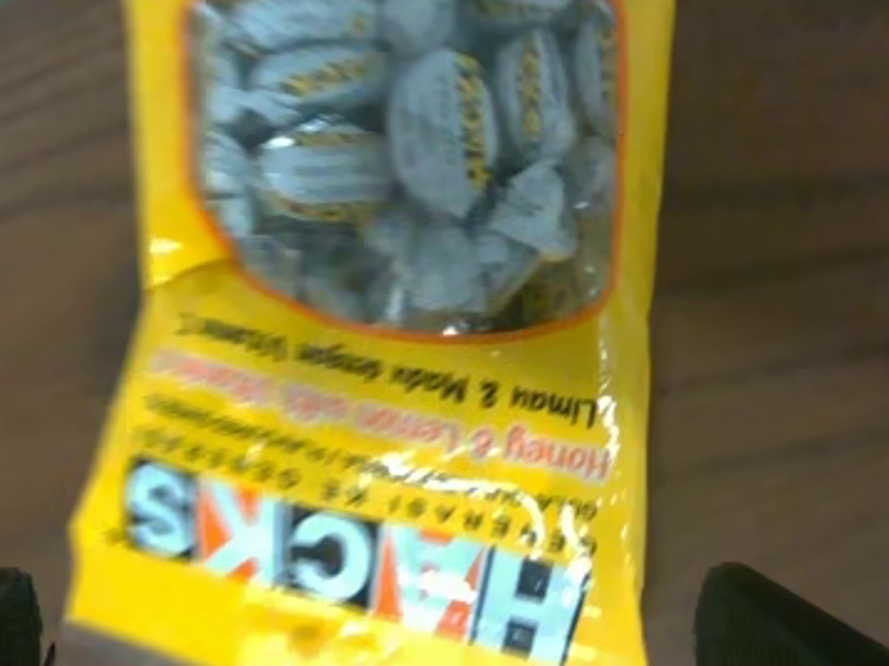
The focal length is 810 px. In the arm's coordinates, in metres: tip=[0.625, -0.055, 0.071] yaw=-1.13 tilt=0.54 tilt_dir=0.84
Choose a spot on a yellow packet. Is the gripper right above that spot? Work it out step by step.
Yellow packet: at (360, 521)
Spot straight below the gripper: (422, 548)
Error right in the image ≈ -0.011 m
Error up in the image ≈ 0.004 m
Image right, in the arm's axes = (cos(yaw), sin(yaw)) = (cos(-1.13), sin(-1.13)) = (0.427, -0.904)
Image up, in the arm's axes = (-sin(yaw), cos(yaw)) = (0.904, 0.427)
Move = error right × image right + error up × image up = -0.011 × (0.427, -0.904) + 0.004 × (0.904, 0.427) = (-0.001, 0.012) m
Goal = tip + move = (0.625, -0.055) + (-0.001, 0.012) = (0.624, -0.043) m
Distance to move = √((-0.001)² + 0.012²) = 0.012 m
Lined up (within 0.02 m)? 0.012 < 0.02, so yes
